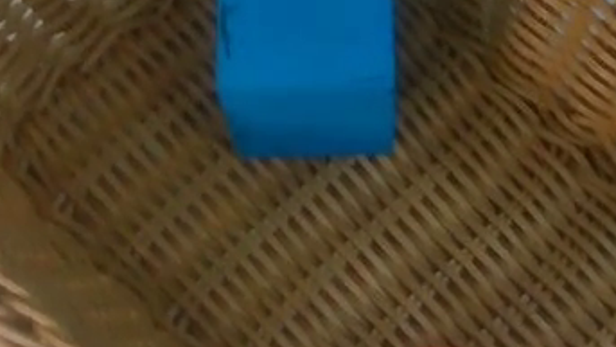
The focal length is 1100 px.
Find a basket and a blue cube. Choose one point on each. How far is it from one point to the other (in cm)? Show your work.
Basket: pixel (613, 195), depth ≈ 34.6 cm
Blue cube: pixel (306, 11), depth ≈ 30.4 cm
Difference in the image plane ≈ 10.4 cm
Depth difference = 34.6 - 30.4 = 4.2 cm
Total distance = √(difference in the image plane² + depth difference²) = √(10.4² + 4.2²) = 11.2 cm
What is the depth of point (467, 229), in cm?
34.2
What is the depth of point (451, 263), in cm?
33.7
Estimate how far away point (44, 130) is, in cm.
34.1
